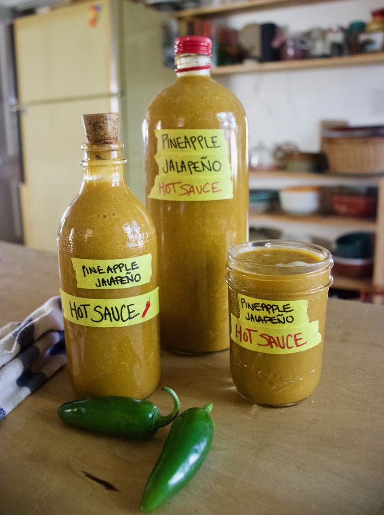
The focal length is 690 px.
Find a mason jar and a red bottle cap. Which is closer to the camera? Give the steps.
Mason jar: pixel (277, 318), depth ≈ 48.8 cm
Red bottle cap: pixel (193, 45), depth ≈ 54.5 cm
Depths: 48.8 < 54.5
Closer to the camera: mason jar
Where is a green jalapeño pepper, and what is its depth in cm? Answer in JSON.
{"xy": [118, 415], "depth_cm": 46.6}
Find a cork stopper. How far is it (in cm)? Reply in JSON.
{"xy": [101, 127], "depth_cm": 47.6}
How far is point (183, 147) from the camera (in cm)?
54.8
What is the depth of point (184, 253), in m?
0.571
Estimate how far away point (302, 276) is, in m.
0.486
